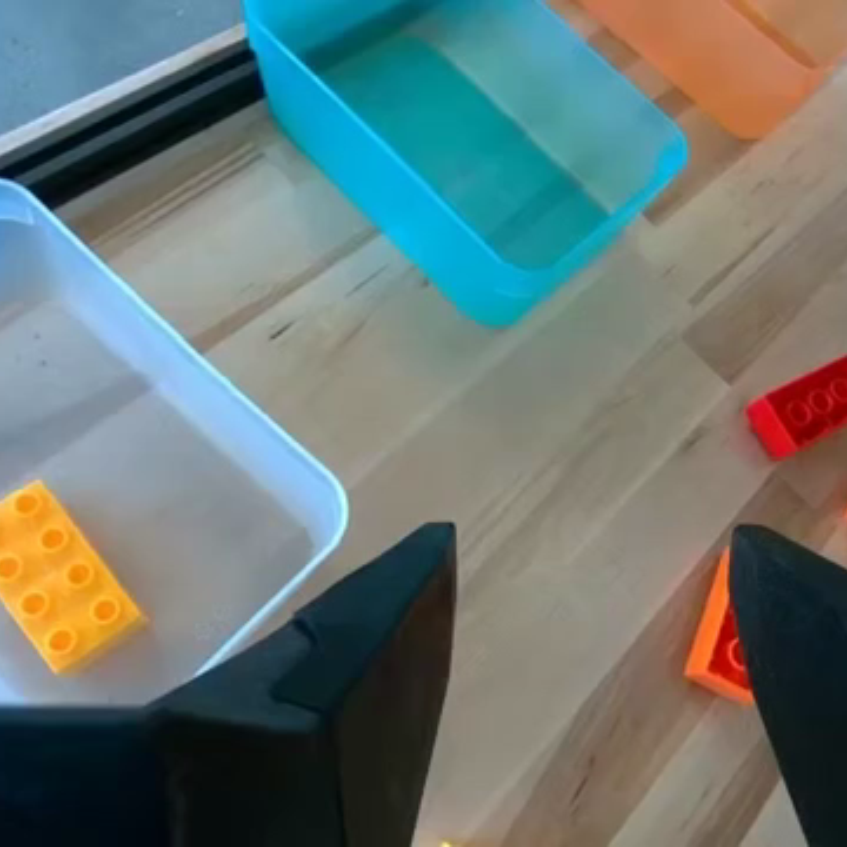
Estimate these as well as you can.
(1) Is a small leftward camera yaw a good way to centre the orange block located at <31, 554>?
Solution: yes
(2) If the robot grabbed at the view's centre and missed the orange bin located at <749, 55>, on which side of the orange bin located at <749, 55> did that attempt land, right or left?
Solution: left
(3) If the robot grabbed at the view's centre and missed the orange block located at <31, 554>, which way should the next attempt move, right or left?
Solution: left
